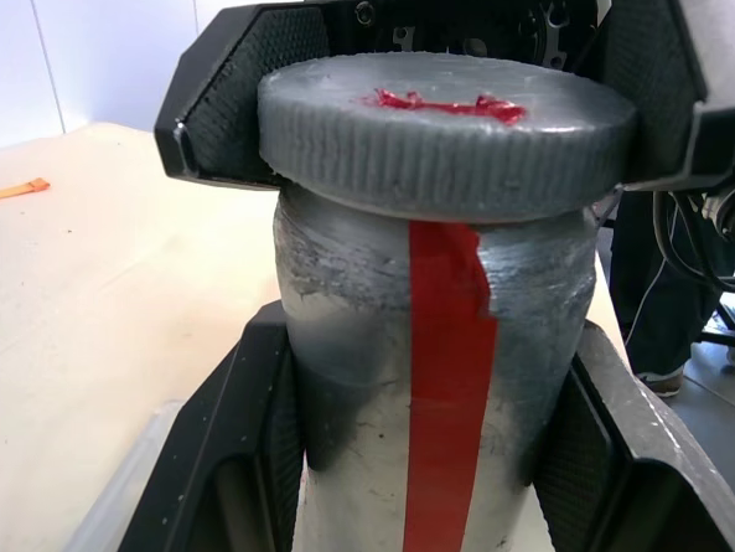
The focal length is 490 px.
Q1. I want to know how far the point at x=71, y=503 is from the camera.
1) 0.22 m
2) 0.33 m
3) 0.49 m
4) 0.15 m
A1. 1

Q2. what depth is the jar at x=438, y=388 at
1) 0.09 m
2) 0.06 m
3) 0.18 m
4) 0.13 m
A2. 2

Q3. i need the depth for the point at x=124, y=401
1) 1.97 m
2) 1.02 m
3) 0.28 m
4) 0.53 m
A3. 3

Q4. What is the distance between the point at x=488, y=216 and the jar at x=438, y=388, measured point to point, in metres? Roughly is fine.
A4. 0.02 m

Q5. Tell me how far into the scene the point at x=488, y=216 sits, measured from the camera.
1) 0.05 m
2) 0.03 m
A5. 1

